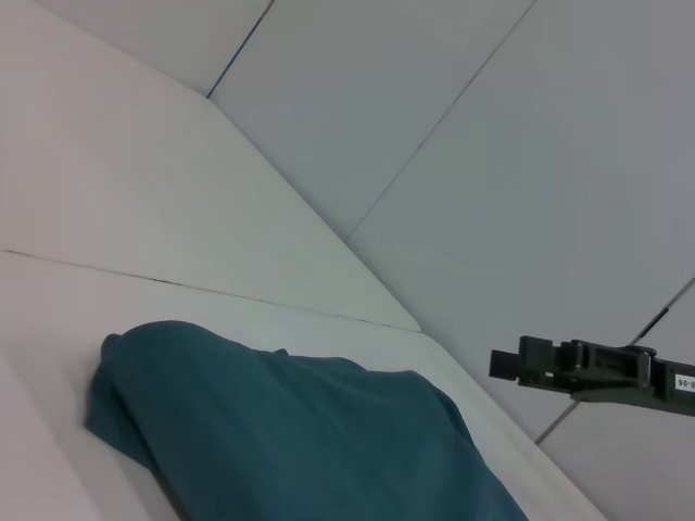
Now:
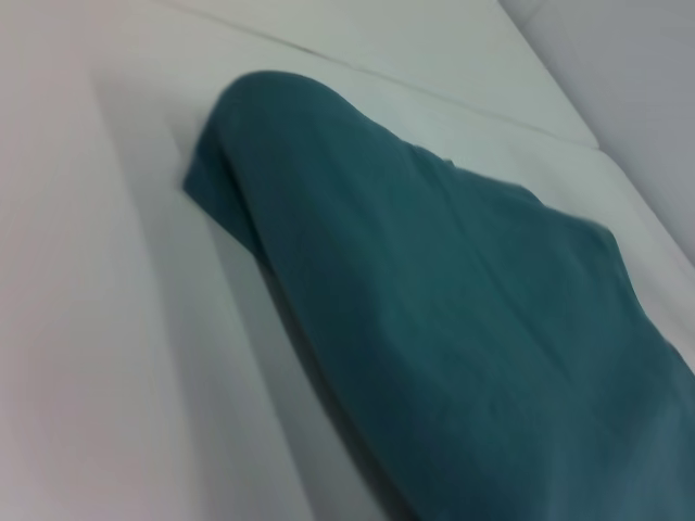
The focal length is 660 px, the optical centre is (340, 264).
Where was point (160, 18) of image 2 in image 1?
[47, 288]
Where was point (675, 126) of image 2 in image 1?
[477, 307]
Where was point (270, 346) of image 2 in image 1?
out of view
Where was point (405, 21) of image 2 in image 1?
[247, 253]
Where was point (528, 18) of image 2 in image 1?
[348, 234]
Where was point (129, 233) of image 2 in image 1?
[44, 466]
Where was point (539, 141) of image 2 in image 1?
[370, 334]
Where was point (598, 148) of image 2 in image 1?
[422, 332]
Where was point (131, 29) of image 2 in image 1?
[26, 301]
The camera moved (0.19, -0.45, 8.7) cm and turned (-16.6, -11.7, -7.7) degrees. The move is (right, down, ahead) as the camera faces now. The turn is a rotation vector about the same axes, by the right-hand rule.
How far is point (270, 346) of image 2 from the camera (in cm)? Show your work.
In image 1: out of view, so can't triangulate
Estimated depth ≈ 22.5 cm
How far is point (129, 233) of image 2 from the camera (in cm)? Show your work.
In image 1: (44, 466)
Lens distortion: small
With the camera's turn undone = (44, 466) rotated by (16.6, 11.7, 7.7) degrees = (193, 234)
Parallax in x = 193 − 129 = 64 px
Pixels from centre = 193 − 340 = -147 px
Depth = (focal length × move right − pixels from centre × move ahead) / parallax = (660 × 0.19 − (-147) × 8.7) / 64 = (125.4 − (-1278.9)) / 64 = 1404.3 / 64 = 21.9 cm
